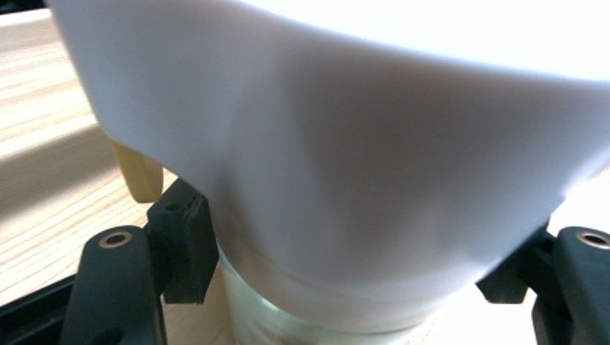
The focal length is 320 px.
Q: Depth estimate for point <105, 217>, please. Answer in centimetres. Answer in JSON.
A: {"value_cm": 12.9}
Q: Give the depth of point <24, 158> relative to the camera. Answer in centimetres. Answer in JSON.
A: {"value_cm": 14.6}
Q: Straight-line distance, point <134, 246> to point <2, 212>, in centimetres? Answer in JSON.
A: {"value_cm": 10.0}
